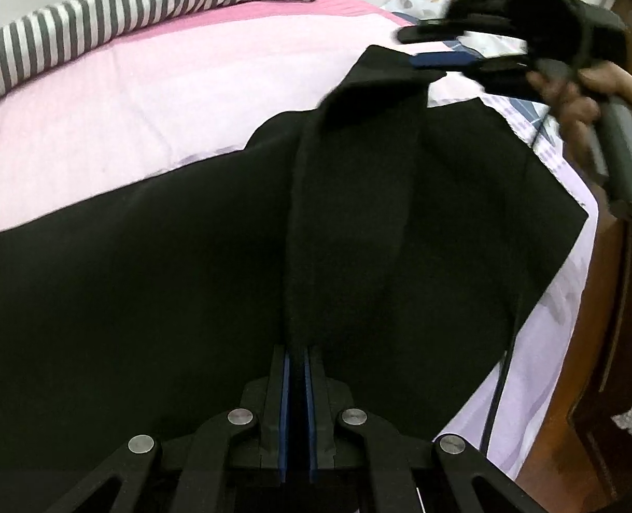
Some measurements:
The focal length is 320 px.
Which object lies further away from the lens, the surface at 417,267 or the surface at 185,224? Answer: the surface at 417,267
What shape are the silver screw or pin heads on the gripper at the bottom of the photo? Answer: Round
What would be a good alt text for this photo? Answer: A gripper in the foreground holds a dark cloth over a bed while a hand-held gripper lifts another part of it.
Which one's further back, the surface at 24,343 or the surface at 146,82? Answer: the surface at 146,82
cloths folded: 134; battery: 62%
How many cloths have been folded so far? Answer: 134 cloths
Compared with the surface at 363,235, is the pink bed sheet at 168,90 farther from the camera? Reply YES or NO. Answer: YES
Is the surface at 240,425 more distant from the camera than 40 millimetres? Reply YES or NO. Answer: YES
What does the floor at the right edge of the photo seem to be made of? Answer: The floor seems to be made of brown wood or a wood-look material.
